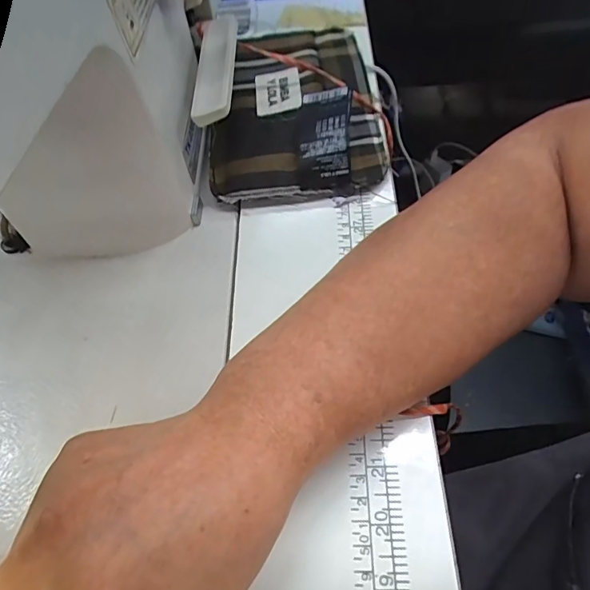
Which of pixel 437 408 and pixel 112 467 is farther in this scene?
pixel 437 408

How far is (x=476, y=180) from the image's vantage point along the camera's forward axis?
24.3 cm

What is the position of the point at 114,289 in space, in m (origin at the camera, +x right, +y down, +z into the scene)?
(-0.114, -0.003, 0.298)

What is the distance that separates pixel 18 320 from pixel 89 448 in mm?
147

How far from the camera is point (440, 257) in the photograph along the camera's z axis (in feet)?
0.732

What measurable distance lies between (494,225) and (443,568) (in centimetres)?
15.7

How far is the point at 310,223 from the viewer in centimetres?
31.7

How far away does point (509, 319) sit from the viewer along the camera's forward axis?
0.760 ft

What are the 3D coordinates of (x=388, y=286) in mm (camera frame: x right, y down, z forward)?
(43, -4, 215)

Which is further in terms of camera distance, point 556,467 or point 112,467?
point 556,467

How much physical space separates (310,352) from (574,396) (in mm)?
850

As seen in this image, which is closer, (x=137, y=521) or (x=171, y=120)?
(x=137, y=521)

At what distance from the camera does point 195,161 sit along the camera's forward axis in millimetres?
321

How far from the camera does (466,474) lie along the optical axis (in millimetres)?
381

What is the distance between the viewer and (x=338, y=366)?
19.5cm

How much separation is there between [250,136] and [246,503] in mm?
255

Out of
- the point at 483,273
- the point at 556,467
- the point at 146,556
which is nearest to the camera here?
the point at 146,556

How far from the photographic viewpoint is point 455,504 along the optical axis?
1.210 feet

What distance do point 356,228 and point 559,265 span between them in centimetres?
12.0

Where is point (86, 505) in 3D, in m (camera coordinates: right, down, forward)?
(-0.070, 0.071, 0.160)

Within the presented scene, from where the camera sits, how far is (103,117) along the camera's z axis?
0.744ft

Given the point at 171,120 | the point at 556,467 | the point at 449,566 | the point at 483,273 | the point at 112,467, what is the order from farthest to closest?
the point at 556,467 > the point at 171,120 > the point at 483,273 > the point at 449,566 > the point at 112,467

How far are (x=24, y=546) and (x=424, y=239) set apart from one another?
20.1 cm
